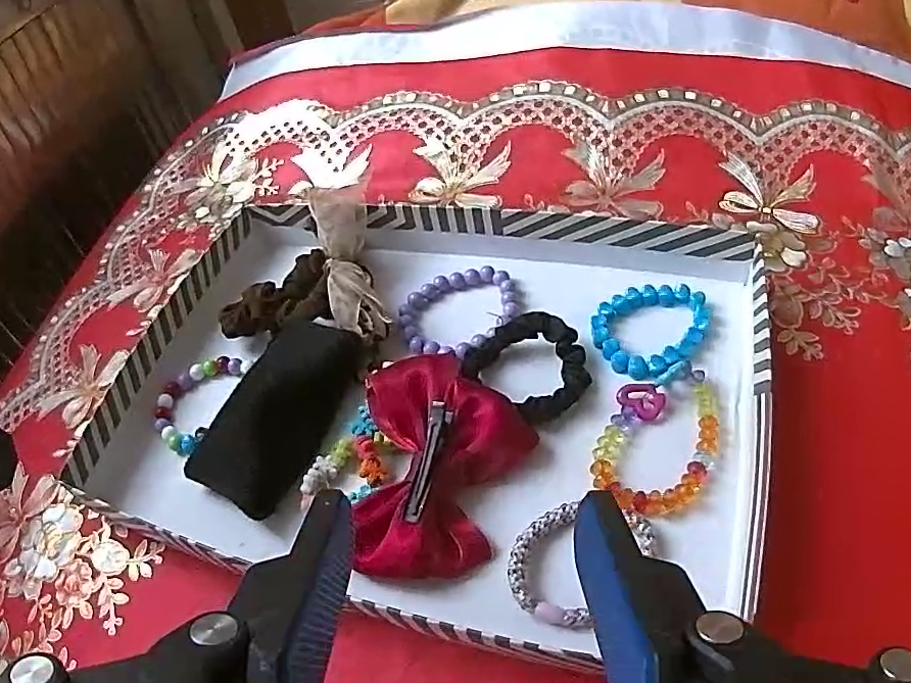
Moving the center of a region of interest from the black pouch over to the black scrunchie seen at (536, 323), is the horizontal move to the right or left?
=> right
Sweeping across the picture rightward, which of the black pouch or the red bow clip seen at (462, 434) gets touched last?
=> the red bow clip
